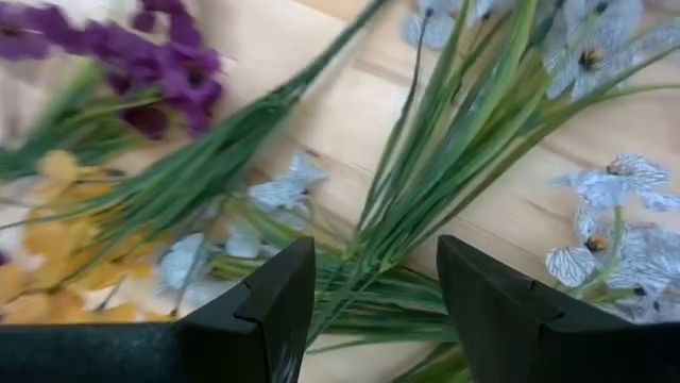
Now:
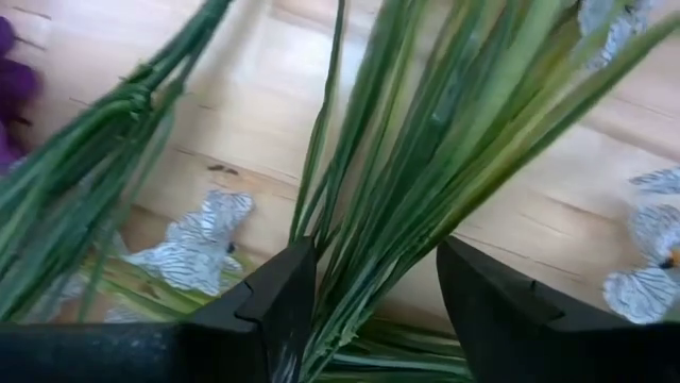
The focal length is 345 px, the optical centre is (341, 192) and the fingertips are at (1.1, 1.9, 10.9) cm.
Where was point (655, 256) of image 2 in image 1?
[584, 242]
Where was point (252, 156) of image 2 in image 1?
[329, 148]
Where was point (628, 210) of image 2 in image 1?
[571, 210]
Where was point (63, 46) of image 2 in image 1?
[239, 75]
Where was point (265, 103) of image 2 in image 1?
[343, 117]
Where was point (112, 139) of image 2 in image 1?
[257, 121]
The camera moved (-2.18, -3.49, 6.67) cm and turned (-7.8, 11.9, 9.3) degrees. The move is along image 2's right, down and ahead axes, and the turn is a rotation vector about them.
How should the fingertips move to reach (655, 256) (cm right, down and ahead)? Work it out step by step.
Same point in image 1: (584, 242)
Lens distortion: small
Corrected for the turn = (584, 242) rotated by (7.8, -11.9, -9.3) degrees = (490, 162)
Parallax in x = 490 - 655 = -165 px
Pixels from centre = 490 - 341 = 149 px
Depth = (focal length × move right - pixels from centre × move ahead) / parallax = (345 × (-2.18) - 149 × 6.67) / (-165) = (-752.1 - 993.83) / (-165) = -1745.93 / (-165) = 10.6 cm
Right of the camera ≈ 9.8 cm
Down from the camera ≈ 2.0 cm
Offset = (right, down, depth) - fingertips = (9.8, 2.0, 10.6) - (1.1, 1.9, 10.9) = (8.7, 0.1, -0.3) cm
Between the fingers? no
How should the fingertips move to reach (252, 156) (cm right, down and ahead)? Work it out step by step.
Same point in image 1: (329, 148)
Lens distortion: small
Corrected for the turn = (329, 148) rotated by (7.8, -11.9, -9.3) degrees = (243, 106)
Parallax in y = 106 - 156 = -50 px
Pixels from centre = 106 - 192 = -86 px
Depth = (focal length × move down - pixels from centre × move ahead) / parallax = (345 × (-3.49) - (-86) × 6.67) / (-50) = (-1204.05 - (-573.62)) / (-50) = -630.43 / (-50) = 12.6 cm
Right of the camera = (x - centre x) × depth / focal length = (252 - 341) × 12.6 / 345 = -3.3 cm
Down from the camera = (y - centre y) × depth / focal length = (156 - 192) × 12.6 / 345 = -1.3 cm
Offset = (right, down, depth) - fingertips = (-3.3, -1.3, 12.6) - (1.1, 1.9, 10.9) = (-4.4, -3.2, 1.7) cm
Between the fingers? no
